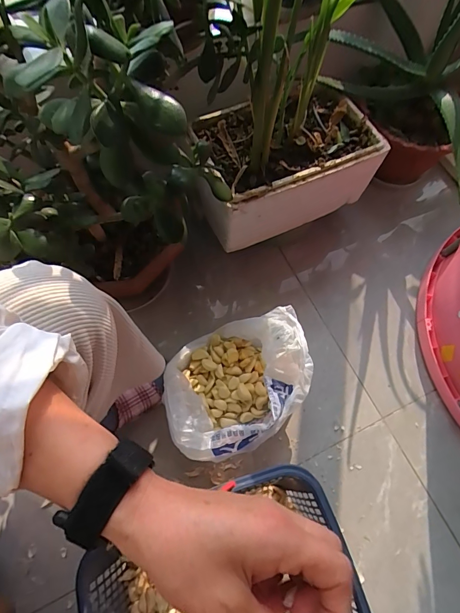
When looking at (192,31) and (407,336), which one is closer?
(192,31)

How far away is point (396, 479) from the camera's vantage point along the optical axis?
639 mm

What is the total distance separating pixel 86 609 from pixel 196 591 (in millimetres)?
361

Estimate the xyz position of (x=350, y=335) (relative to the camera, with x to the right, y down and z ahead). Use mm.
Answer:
(250, 60, 736)

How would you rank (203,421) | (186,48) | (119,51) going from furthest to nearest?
(203,421) → (186,48) → (119,51)

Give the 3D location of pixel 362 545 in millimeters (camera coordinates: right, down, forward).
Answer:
(224, 404, 601)

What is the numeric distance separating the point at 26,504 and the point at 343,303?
0.701 meters

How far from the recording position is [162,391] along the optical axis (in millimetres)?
654

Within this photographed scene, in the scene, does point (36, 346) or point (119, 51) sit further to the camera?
point (119, 51)

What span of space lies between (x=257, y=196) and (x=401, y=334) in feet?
1.374

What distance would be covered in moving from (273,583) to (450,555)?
56.3cm

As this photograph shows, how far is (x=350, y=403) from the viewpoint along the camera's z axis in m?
0.685

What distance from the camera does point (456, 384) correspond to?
656mm

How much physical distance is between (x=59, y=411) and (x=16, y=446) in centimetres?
2.9

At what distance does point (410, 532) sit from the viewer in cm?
60.7

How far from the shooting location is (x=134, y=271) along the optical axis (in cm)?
61.1

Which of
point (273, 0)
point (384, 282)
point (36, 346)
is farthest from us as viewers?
point (384, 282)

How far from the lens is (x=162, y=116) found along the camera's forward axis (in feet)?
0.984

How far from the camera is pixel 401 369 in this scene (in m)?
0.711

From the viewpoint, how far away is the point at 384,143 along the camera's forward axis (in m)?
0.634

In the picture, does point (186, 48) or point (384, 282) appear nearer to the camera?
point (186, 48)

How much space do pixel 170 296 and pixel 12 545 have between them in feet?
1.657

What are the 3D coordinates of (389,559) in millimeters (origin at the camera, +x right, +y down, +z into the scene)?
(265, 421, 593)
